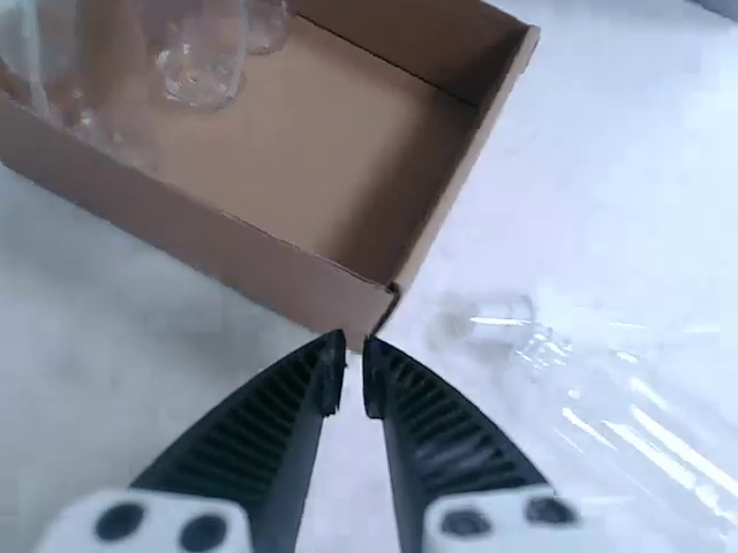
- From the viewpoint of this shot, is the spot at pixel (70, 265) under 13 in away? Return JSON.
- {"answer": true}
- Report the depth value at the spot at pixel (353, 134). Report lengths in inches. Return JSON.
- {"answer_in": 9.4}
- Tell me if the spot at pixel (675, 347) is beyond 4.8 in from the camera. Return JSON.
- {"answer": true}
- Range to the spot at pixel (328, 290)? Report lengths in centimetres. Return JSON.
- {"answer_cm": 16.2}
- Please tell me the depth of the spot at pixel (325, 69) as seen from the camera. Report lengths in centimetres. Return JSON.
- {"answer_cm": 25.5}
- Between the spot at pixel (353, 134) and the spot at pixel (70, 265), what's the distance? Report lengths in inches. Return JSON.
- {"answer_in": 5.0}
